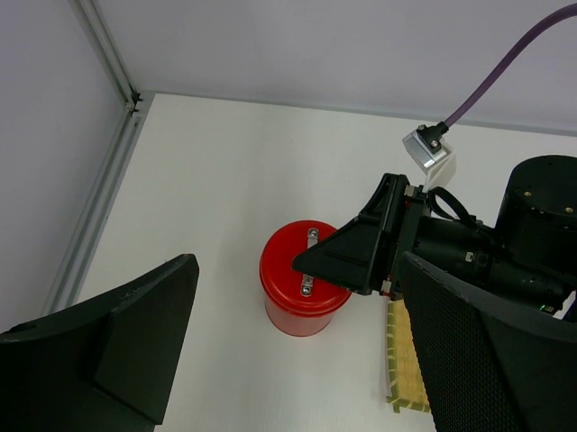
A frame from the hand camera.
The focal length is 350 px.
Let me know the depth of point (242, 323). Point (242, 323) appears at a camera distance of 50.7 cm.
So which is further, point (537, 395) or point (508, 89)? From the camera's viewpoint, the farther of point (537, 395) and point (508, 89) is point (508, 89).
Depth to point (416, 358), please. The z-distance from the camera to point (416, 358) is 48.8 cm.
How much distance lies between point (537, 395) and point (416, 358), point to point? The actual distance between point (537, 395) and point (416, 358) is close to 47.3 cm.
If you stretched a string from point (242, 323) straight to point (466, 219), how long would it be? The real-world distance between point (242, 323) and point (466, 219) is approximately 34.5 cm.
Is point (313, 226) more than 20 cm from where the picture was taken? yes
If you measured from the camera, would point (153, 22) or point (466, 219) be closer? Of point (153, 22) and point (466, 219), the camera is closer to point (466, 219).
